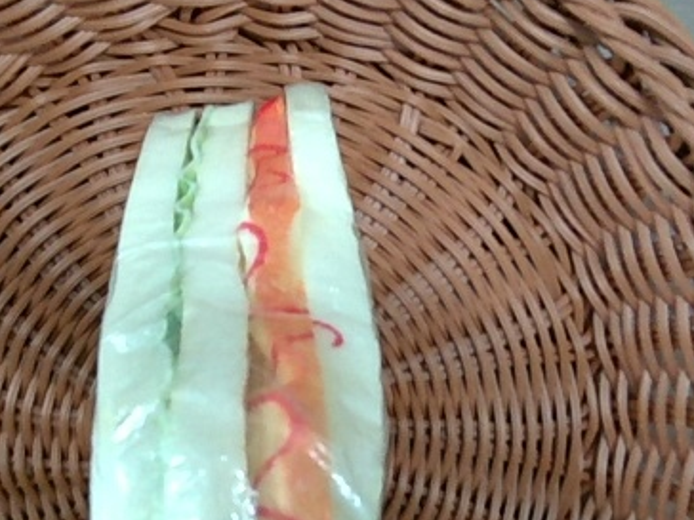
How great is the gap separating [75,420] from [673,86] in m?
0.183

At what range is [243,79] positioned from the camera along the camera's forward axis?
212mm

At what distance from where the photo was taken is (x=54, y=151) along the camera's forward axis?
0.209 m

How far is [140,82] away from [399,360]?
110 millimetres

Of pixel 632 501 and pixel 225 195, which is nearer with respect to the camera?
pixel 225 195

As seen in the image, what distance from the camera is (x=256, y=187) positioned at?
16.5 cm

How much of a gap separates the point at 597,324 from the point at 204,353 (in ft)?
0.428

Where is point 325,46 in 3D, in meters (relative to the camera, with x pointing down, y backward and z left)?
(-0.058, -0.208, 0.006)

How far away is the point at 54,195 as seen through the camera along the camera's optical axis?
0.690 ft

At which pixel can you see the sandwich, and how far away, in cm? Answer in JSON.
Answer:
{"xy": [239, 461], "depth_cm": 12.3}

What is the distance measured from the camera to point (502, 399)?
0.730 ft

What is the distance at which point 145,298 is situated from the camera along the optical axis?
144 millimetres

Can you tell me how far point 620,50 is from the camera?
17.5cm

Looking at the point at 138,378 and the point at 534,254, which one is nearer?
the point at 138,378

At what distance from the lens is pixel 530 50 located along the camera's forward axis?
0.614 ft

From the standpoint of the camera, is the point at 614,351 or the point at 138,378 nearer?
the point at 138,378

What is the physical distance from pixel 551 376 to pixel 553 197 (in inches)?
2.09

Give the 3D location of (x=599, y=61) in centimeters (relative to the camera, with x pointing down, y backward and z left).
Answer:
(-4.6, -18.0, -5.9)

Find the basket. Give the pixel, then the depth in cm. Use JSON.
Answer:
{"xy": [599, 233], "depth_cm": 21.0}
